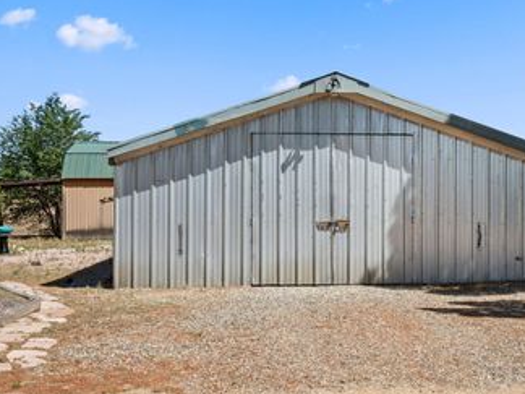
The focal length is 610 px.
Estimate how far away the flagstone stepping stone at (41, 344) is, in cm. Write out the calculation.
Endpoints: (23, 343), (56, 343)
Physical size ≈ 35.4 cm
Size in the image = 56 − 23 = 33 px
Depth = focal length × physical size / size in the image = 610 × 35.4 / 33 = 654.4 cm
